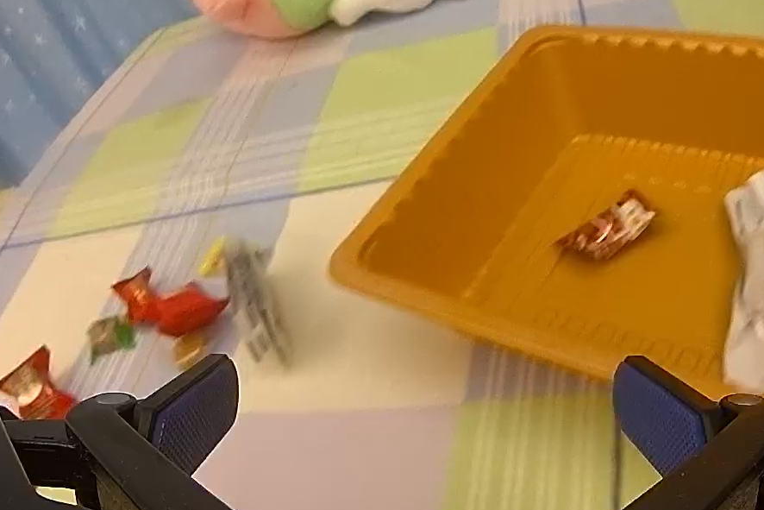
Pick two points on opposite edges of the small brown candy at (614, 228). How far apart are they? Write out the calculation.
Physical size ~ 4.5 cm
Edges: (575, 256), (648, 205)
Size in the image = sqrt((648 - 575)**2 + (256 - 205)**2) = 89 px
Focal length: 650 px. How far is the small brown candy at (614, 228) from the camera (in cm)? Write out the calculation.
Depth = focal length * physical size / size in the image = 650 * 4.5 / 89 = 32.9 cm
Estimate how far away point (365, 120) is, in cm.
49.8
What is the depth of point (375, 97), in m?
0.520
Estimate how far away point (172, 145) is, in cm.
59.0
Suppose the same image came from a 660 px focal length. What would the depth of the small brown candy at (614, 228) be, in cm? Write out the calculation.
Depth = focal length * physical size / size in the image = 660 * 4.5 / 89 = 33.4 cm
